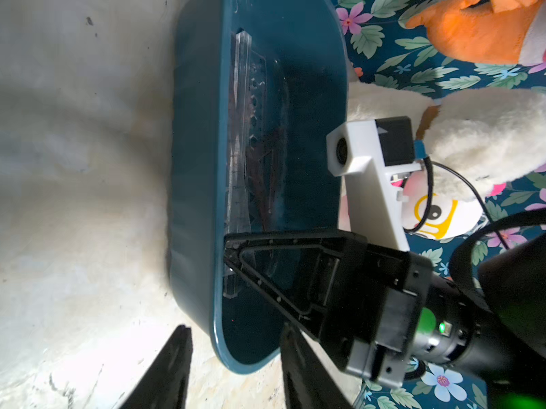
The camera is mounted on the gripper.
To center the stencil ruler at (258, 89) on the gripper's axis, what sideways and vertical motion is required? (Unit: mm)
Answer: right: 18 / up: 83
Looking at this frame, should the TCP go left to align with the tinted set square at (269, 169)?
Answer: Nope.
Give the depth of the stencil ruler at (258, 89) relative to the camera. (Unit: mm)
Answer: 218
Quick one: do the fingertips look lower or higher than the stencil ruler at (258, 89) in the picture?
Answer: Lower.
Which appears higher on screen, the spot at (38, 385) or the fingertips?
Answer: The fingertips.
